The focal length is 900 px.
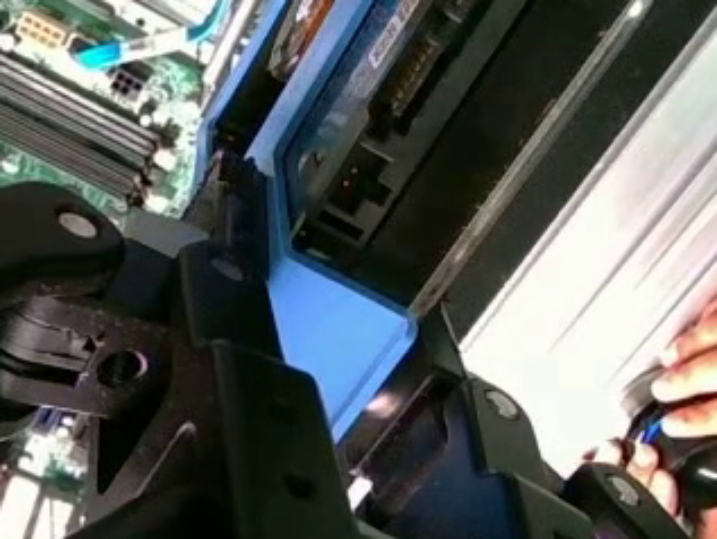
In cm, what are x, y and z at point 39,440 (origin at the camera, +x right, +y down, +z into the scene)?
(-17.3, 9.3, 46.8)

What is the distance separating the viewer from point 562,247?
1.517 ft

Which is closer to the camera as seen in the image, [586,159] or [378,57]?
[378,57]

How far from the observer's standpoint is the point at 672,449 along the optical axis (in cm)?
47.2

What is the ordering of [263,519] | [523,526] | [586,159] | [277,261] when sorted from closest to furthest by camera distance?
[263,519], [523,526], [277,261], [586,159]

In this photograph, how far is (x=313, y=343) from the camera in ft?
0.45

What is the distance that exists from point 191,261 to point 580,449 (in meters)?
0.45

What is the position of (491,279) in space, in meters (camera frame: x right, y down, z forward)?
(0.038, 0.003, 0.265)

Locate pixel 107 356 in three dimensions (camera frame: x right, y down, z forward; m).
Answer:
(-0.030, 0.010, 0.105)

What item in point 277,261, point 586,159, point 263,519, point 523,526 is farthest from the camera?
point 586,159

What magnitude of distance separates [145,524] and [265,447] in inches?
0.52

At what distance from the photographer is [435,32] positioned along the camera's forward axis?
0.13 metres

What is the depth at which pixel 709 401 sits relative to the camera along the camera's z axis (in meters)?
0.46

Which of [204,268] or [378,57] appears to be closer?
[204,268]

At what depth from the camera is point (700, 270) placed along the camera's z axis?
1.560ft

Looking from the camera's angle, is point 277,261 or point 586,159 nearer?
point 277,261

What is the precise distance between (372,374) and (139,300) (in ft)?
0.14

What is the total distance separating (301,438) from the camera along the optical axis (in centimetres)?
8.8

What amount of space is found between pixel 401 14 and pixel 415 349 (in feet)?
0.17

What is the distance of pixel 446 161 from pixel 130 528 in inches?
3.22

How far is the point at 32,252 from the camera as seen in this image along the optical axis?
0.10 metres

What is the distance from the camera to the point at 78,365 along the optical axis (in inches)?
4.06
